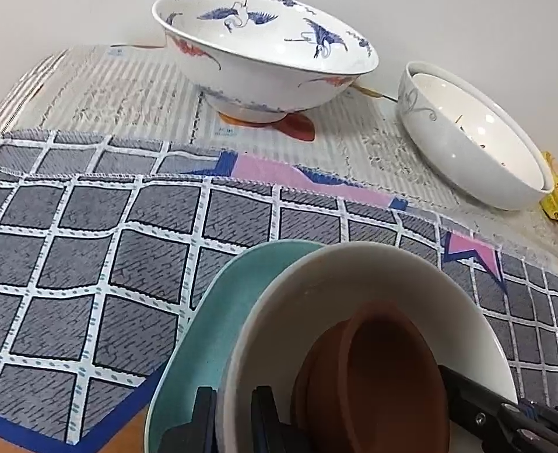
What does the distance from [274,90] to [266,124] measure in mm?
68

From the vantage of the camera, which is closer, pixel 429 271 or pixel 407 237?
pixel 429 271

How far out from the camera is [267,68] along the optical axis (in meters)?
0.208

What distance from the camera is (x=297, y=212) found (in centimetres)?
21.9

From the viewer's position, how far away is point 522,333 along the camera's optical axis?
0.801 feet

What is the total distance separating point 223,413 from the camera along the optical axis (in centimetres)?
7.7

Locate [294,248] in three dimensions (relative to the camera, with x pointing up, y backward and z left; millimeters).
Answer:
(-11, -178, -8)

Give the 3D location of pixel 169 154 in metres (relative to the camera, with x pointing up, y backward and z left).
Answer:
(0.051, -0.234, 0.072)

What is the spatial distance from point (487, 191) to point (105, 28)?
0.413 meters

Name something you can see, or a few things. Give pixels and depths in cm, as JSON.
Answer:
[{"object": "checked cloth", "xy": [35, 280], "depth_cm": 14.9}, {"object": "brown dish", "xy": [379, 397], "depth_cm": 12.3}, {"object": "crane bowl", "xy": [265, 48], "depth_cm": 33.3}, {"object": "white bowl", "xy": [385, 275], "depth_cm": 13.8}, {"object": "teal plate", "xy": [204, 344], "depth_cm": 13.8}]

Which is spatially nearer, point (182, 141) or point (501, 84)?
point (182, 141)

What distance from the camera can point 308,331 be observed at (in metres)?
0.122

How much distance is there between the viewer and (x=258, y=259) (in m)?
0.168

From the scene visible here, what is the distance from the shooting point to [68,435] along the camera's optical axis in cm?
10.5

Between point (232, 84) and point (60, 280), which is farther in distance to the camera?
point (232, 84)

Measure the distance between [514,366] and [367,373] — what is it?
0.185 metres

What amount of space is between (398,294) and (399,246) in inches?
3.75

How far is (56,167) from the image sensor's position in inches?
8.00
